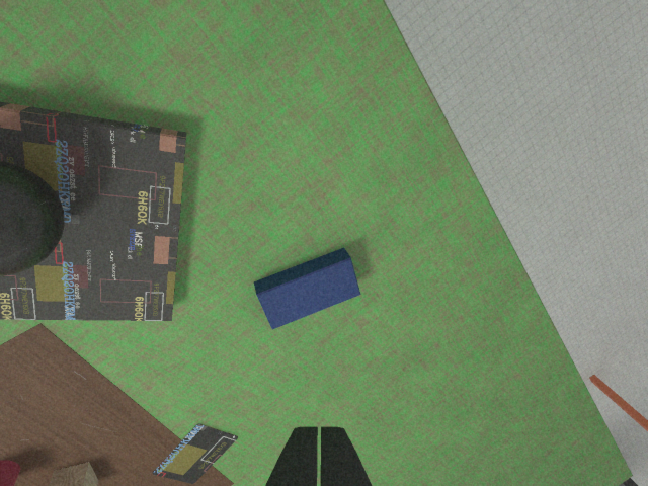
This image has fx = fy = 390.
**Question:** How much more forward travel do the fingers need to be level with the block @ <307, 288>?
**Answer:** approximately 23.1 cm

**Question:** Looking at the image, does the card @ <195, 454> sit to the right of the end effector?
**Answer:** no

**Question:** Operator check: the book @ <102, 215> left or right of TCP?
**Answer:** left

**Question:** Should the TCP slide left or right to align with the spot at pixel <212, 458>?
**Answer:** left

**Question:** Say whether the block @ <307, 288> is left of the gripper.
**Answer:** yes

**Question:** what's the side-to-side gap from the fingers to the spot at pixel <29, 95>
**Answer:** left by 18.6 cm

